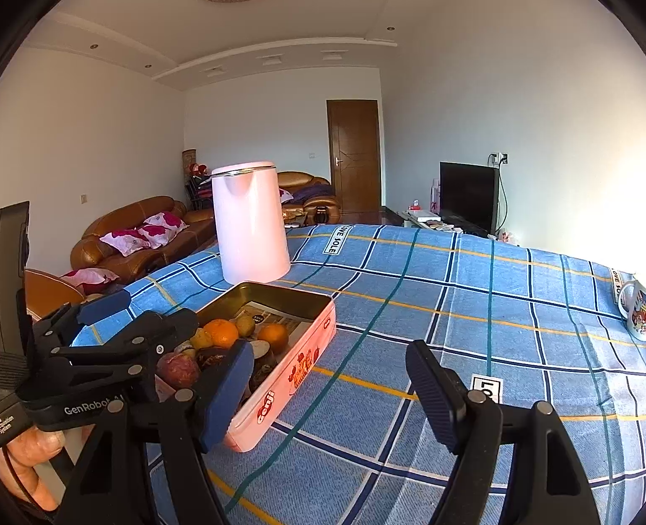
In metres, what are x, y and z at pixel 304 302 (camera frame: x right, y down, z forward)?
(-0.025, 0.052, 0.331)

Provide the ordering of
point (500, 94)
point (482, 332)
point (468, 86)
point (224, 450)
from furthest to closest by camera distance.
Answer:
point (468, 86)
point (500, 94)
point (482, 332)
point (224, 450)

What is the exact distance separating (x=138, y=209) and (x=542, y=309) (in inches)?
133.56

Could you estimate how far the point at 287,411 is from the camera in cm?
20.6

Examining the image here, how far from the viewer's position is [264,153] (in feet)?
13.161

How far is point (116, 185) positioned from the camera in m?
2.332

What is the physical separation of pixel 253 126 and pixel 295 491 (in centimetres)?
461.3

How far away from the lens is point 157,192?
3199mm

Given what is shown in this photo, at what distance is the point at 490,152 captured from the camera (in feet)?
4.795

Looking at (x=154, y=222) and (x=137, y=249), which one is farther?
(x=154, y=222)

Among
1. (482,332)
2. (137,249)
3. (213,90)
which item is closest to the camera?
(482,332)

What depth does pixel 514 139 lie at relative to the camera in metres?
1.165

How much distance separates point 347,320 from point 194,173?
430.3 cm

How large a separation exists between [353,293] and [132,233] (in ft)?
8.054

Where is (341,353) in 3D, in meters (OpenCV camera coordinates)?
(0.021, 0.102, 0.277)

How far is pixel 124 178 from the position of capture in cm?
247.4

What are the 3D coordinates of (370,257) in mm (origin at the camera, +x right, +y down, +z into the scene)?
(90, -10, 481)

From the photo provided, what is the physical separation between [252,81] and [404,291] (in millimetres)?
4692

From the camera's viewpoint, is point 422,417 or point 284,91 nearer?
point 422,417

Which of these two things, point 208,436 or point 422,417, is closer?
point 208,436

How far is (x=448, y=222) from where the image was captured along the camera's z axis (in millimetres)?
1938

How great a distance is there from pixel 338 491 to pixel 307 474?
0.028 metres

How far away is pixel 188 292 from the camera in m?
0.432
